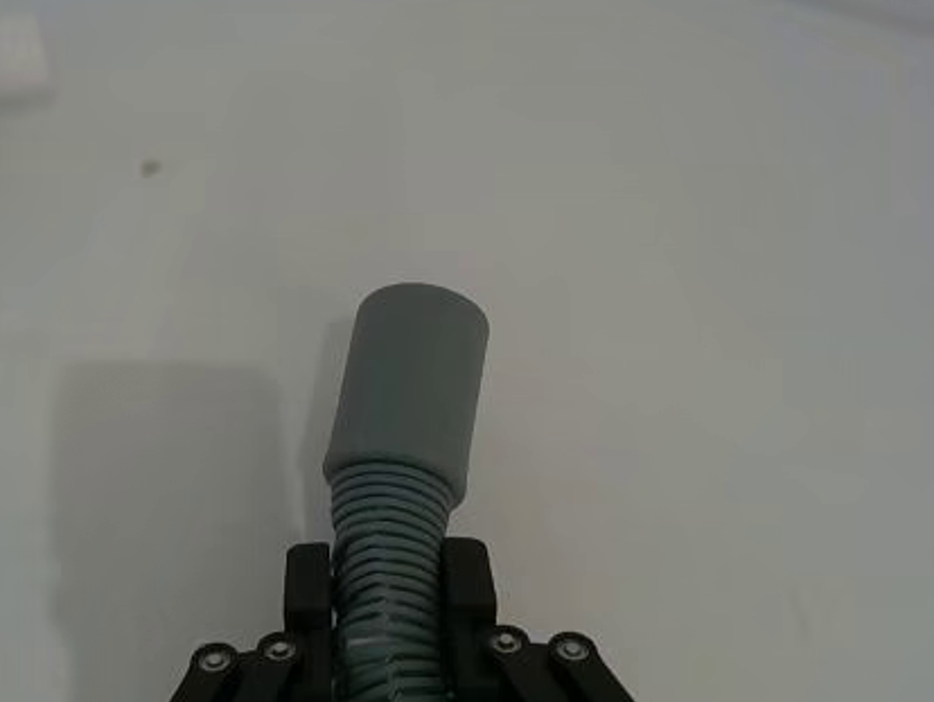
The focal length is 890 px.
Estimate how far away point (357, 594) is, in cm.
16.3
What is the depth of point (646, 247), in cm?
24.2
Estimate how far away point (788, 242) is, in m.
0.249
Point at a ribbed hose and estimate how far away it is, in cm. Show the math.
Location: (386, 506)
Edge pixels: (336, 610), (438, 607)
Size in pixels = √((438 − 336)² + (610 − 607)²) = 102 px
Physical size ≈ 1.9 cm
Distance from the camera = focal length × physical size ÷ size in pixels = 890 × 1.9 ÷ 102 = 16.6 cm
